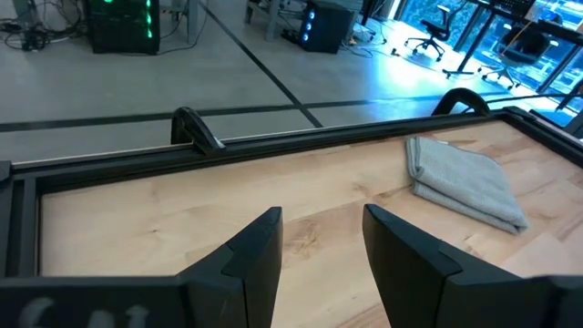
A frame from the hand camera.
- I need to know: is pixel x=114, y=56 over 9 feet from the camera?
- No
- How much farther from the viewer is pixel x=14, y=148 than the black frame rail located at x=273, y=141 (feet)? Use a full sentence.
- With the black frame rail located at x=273, y=141 set to zero depth, pixel x=14, y=148 sits at 3.1 feet.
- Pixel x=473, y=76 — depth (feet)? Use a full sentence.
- Seen from the camera, pixel x=473, y=76 lies at a depth of 12.9 feet.
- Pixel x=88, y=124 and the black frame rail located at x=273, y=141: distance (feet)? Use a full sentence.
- As the crow flies, pixel x=88, y=124 to the black frame rail located at x=273, y=141 is 5.3 feet.
